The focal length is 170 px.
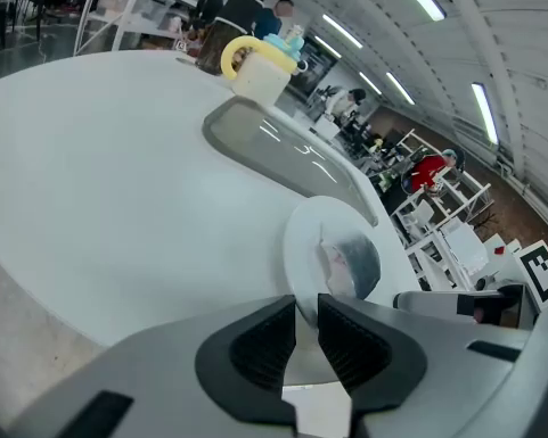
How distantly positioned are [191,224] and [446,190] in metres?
4.243

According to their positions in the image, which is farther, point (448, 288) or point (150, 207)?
point (448, 288)

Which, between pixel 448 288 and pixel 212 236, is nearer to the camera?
pixel 212 236

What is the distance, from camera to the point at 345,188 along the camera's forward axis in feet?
1.186

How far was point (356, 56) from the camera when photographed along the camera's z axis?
3434mm

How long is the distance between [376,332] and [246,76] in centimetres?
46.8

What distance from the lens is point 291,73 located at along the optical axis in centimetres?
33.9

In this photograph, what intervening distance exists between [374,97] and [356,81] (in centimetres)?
73.9

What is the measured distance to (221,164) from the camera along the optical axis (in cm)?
19.1

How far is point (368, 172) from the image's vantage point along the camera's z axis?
3.275 metres

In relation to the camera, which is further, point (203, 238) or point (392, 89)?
point (392, 89)

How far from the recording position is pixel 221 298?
11.2cm

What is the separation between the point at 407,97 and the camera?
3.134 metres

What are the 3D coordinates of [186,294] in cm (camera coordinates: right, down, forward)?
(-5.6, 4.7, 10.3)

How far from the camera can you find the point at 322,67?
391.5cm

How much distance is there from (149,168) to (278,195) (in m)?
0.138

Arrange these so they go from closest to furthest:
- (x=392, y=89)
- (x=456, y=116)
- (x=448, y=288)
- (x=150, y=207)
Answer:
(x=150, y=207) < (x=448, y=288) < (x=456, y=116) < (x=392, y=89)

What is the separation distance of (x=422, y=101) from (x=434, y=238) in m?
4.457

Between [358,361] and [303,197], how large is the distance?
0.671 ft

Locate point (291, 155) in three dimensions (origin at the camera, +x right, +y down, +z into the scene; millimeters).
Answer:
(29, -117, 302)

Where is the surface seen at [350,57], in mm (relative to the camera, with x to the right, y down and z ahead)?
(2031, -4821, 3520)

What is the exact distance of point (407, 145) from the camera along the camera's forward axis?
10.628 ft

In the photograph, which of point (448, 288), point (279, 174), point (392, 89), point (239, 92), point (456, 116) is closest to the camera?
point (279, 174)
